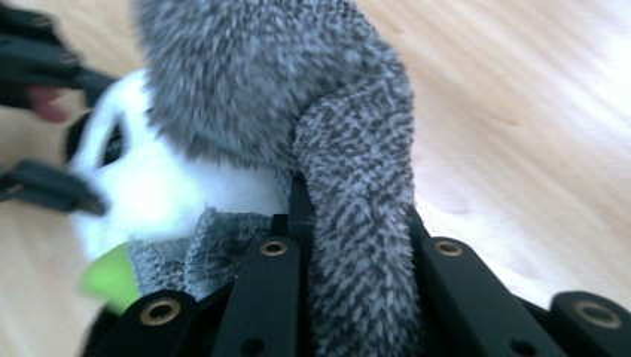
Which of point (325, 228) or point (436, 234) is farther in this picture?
point (436, 234)

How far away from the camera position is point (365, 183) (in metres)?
0.07

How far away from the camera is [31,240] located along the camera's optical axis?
221 millimetres

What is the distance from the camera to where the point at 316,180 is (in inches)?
3.14

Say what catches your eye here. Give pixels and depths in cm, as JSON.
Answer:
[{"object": "grey fabric", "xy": [357, 246], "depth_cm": 7.0}]

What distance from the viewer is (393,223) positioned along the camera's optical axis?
7.3cm

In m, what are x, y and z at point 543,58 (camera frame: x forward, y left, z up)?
(0.210, -0.150, 0.078)

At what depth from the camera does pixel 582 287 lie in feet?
0.58

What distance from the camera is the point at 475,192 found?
19.5 cm

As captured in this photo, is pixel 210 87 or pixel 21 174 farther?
pixel 21 174

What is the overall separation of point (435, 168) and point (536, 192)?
59mm

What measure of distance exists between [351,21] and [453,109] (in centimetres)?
14.4

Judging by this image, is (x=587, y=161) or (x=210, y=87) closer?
(x=210, y=87)

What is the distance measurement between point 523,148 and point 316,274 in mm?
184

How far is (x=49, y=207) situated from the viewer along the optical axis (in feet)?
0.45

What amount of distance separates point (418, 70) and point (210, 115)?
0.548 feet

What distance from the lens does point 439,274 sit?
0.07 m

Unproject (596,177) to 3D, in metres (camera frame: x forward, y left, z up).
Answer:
(0.189, -0.166, 0.000)
